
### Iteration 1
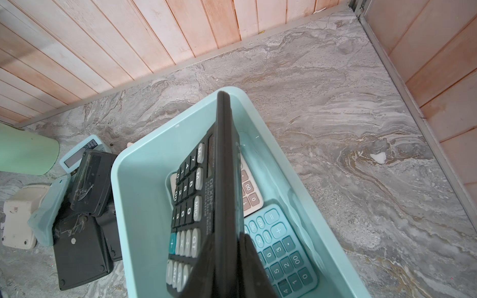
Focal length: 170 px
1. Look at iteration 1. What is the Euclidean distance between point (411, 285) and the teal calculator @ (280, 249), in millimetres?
172 millimetres
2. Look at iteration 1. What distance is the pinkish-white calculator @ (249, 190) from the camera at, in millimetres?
313 millimetres

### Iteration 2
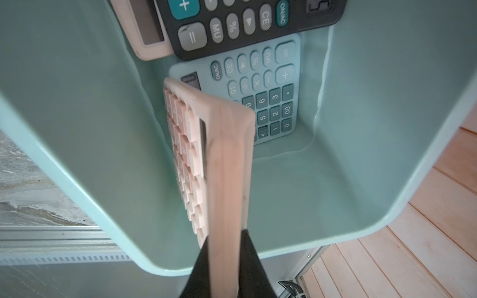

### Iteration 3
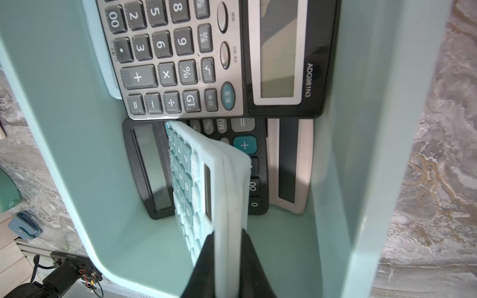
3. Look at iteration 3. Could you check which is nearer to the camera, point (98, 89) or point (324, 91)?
point (324, 91)
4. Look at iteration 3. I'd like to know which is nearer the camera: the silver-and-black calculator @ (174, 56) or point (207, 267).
point (207, 267)
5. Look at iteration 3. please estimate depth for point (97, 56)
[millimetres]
140 millimetres
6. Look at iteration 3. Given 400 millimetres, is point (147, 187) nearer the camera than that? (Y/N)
Y
